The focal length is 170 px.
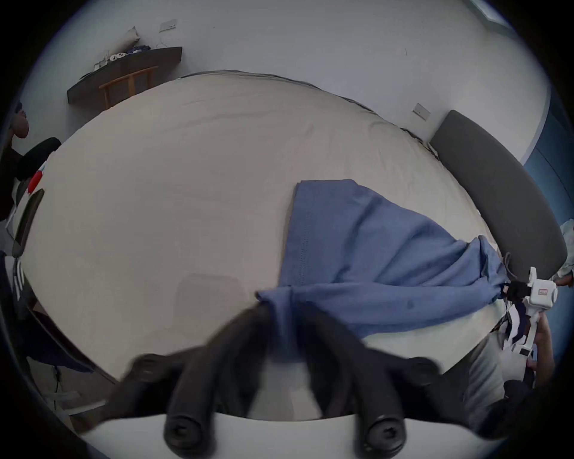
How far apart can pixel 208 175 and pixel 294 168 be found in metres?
0.116

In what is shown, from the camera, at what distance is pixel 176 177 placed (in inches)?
6.75

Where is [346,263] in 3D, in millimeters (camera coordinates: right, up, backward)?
(59, -33, -160)

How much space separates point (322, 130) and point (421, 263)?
1.124 ft

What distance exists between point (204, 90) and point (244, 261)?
627mm

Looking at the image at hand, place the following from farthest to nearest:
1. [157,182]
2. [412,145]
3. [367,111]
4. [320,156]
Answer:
1. [367,111]
2. [412,145]
3. [320,156]
4. [157,182]

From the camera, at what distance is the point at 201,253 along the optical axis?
13.4cm

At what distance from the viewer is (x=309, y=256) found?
159 mm

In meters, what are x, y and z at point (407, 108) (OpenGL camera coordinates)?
(0.991, 1.004, -0.931)

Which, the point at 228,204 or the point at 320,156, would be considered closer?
the point at 228,204

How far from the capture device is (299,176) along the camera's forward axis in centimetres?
22.0

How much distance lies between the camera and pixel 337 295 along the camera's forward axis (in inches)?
5.42

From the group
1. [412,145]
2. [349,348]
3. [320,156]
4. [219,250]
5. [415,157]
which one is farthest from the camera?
[412,145]

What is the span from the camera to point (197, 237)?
140mm

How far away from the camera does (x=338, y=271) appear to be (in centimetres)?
15.4

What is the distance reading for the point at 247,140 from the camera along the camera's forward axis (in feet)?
0.804

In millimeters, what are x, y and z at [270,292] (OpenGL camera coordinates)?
(-13, -49, -126)

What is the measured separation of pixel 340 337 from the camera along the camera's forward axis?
7.0cm

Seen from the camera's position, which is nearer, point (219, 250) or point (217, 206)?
point (219, 250)

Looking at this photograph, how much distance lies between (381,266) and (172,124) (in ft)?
1.360

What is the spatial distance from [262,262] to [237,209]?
6.1cm

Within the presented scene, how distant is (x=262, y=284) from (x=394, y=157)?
1.682 feet

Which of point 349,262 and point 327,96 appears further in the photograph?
point 327,96
